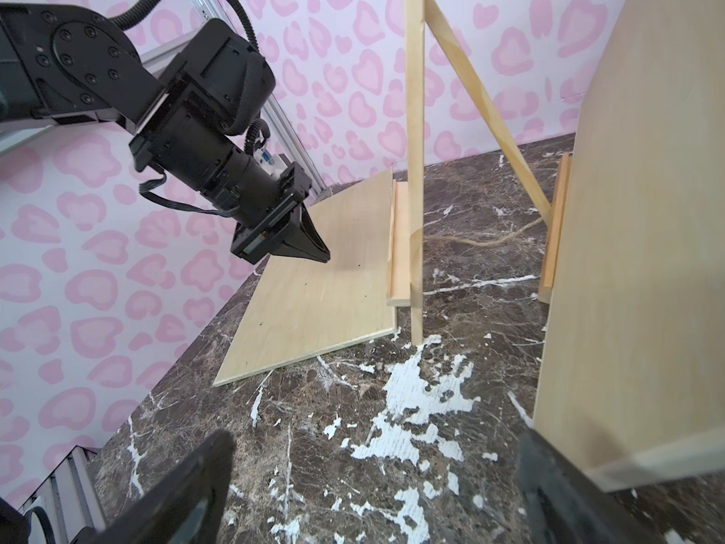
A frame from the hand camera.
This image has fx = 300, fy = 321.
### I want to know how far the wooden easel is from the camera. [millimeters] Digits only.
192

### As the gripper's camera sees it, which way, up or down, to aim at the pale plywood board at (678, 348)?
up

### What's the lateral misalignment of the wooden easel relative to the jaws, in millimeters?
right: 26

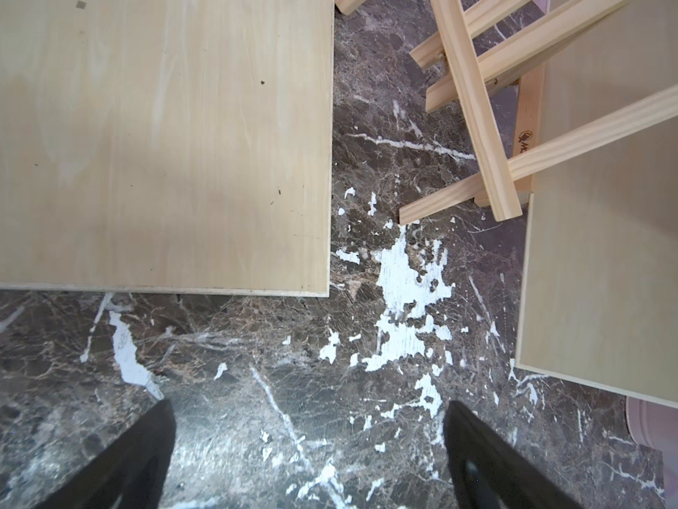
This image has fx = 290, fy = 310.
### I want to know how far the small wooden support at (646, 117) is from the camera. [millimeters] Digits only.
157

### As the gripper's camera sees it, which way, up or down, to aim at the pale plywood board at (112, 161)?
up

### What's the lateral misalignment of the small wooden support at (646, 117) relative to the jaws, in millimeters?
right: 186

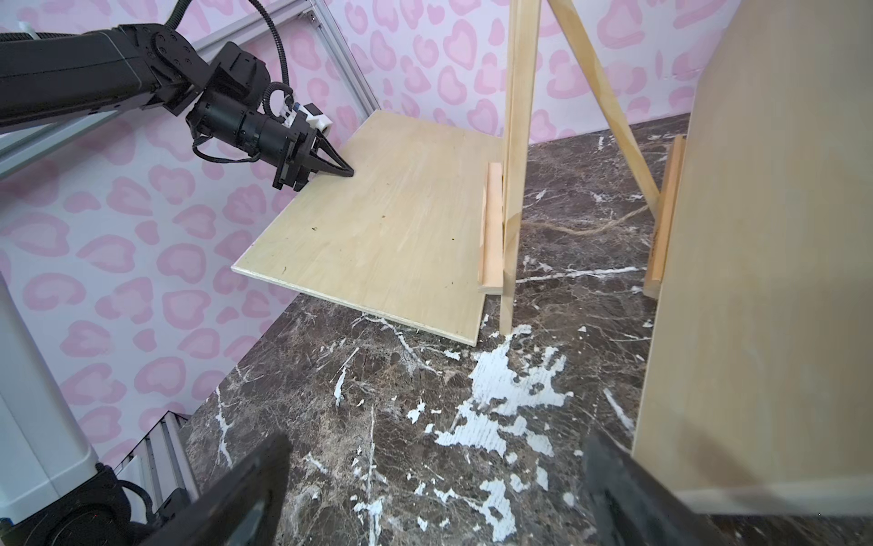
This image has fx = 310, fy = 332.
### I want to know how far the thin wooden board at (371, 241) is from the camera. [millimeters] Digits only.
409

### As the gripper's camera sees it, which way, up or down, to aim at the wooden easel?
up

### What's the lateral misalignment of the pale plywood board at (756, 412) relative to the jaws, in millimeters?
right: 102

